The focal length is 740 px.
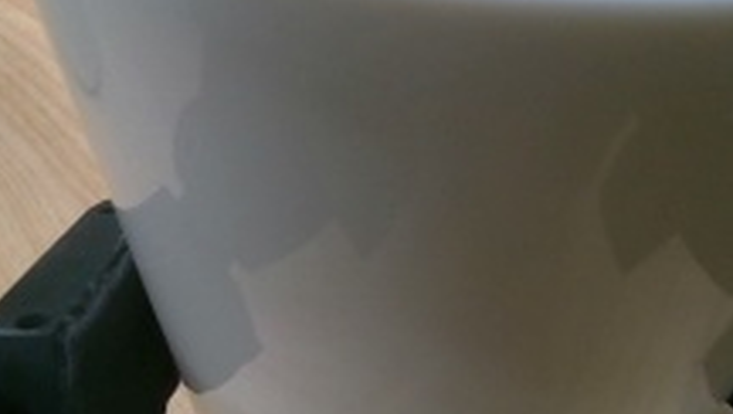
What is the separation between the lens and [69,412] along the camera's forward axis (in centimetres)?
6.4

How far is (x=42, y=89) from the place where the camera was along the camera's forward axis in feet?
0.66

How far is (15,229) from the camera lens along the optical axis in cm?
16.9

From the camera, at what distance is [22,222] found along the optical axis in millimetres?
170

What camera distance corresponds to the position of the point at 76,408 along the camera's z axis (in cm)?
6.5

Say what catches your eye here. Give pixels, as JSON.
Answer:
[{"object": "white cup", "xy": [503, 188]}]

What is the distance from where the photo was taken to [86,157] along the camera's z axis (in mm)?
183
